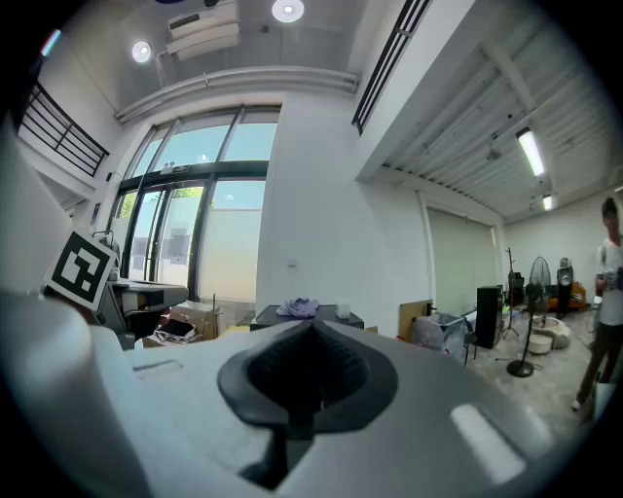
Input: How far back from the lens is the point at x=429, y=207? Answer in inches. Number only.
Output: 79.1
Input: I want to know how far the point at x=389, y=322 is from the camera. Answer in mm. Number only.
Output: 1531
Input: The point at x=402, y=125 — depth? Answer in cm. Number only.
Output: 95.0
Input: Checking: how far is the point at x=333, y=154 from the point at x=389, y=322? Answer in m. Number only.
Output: 2.267
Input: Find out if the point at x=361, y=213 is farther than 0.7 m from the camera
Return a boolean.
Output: True
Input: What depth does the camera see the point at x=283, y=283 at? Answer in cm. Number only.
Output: 147.4
